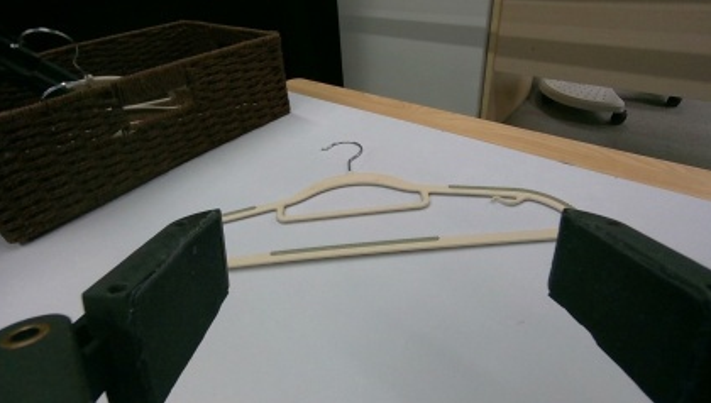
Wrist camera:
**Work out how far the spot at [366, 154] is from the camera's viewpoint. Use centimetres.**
That's 45.5 cm.

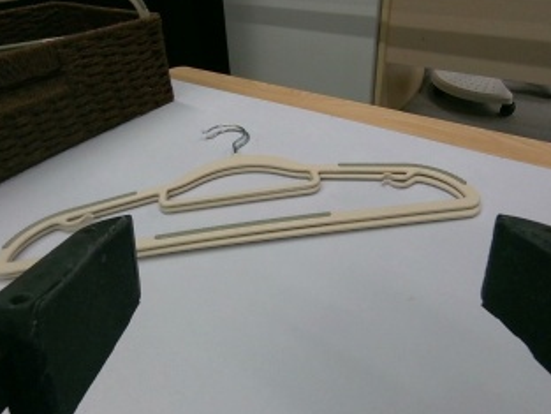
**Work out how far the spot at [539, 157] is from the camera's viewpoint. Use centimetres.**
That's 42.4 cm.

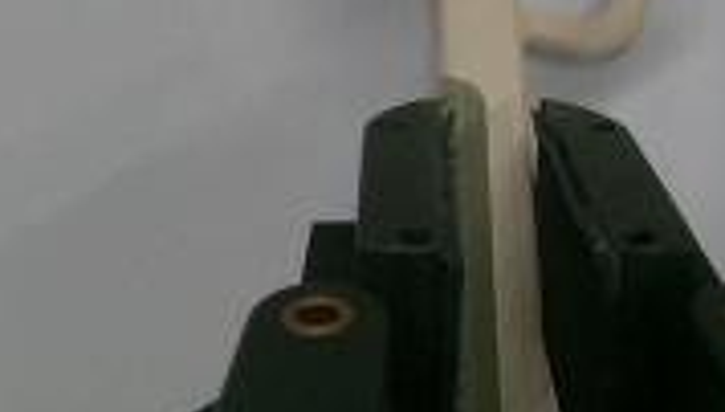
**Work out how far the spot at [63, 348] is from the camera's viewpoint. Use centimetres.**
That's 13.2 cm.

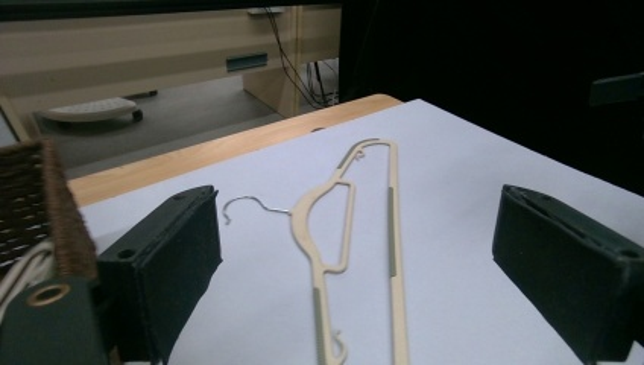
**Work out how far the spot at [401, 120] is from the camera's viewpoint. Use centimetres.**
That's 62.2 cm.

